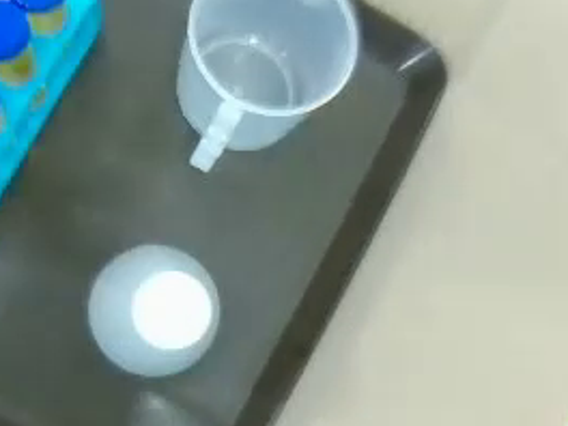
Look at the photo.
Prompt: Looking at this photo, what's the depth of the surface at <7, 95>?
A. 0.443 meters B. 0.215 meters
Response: A

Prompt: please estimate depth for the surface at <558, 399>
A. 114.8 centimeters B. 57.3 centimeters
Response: B

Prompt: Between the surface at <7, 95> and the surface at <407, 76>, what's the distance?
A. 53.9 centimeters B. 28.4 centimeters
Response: B

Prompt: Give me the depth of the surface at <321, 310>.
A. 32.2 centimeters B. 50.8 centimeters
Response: B

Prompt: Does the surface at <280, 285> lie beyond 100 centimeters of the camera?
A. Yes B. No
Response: B

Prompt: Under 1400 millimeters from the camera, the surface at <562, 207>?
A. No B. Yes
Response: B

